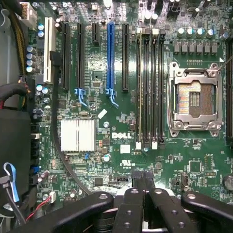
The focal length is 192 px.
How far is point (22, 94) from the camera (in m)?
0.21
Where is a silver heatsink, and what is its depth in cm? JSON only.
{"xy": [78, 134], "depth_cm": 25.3}
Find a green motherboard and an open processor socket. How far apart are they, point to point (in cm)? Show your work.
Green motherboard: pixel (124, 131), depth ≈ 26.3 cm
Open processor socket: pixel (195, 99), depth ≈ 26.3 cm
Difference across the image ≈ 10.7 cm
Depth difference = 26.3 - 26.3 = 0.0 cm
Distance = sqrt(difference across the image^2 + depth difference^2) = sqrt(10.7^2 + 0.0^2) = 10.7 cm
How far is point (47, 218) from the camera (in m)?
0.08
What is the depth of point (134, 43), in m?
0.27
